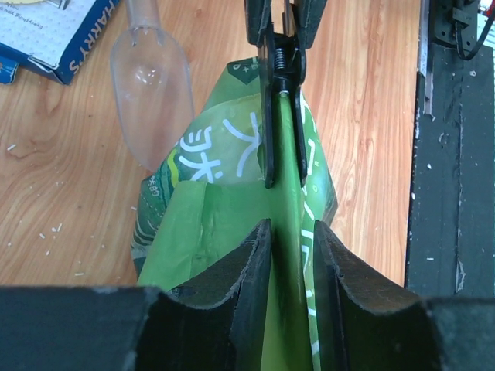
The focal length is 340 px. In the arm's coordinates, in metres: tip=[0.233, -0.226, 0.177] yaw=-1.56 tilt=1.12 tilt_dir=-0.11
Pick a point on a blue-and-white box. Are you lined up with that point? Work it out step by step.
Blue-and-white box: at (32, 32)
Where the gripper would land, going straight down: (292, 227)
Error right in the picture: about -0.175 m
Error up in the picture: about 0.154 m
Picture right, in the arm's axes = (cos(yaw), sin(yaw)) = (cos(-1.56), sin(-1.56)) = (0.011, -1.000)
Picture up, in the arm's axes = (-sin(yaw), cos(yaw)) = (1.000, 0.011)
Move = error right * picture right + error up * picture up = -0.175 * (0.011, -1.000) + 0.154 * (1.000, 0.011) = (0.152, 0.177) m
Target = tip + move = (0.233, -0.226) + (0.152, 0.177) = (0.385, -0.049) m
Length of the move = sqrt(0.152^2 + 0.177^2) = 0.233 m
Lined up (within 0.02 m)? 0.233 >= 0.02, so no
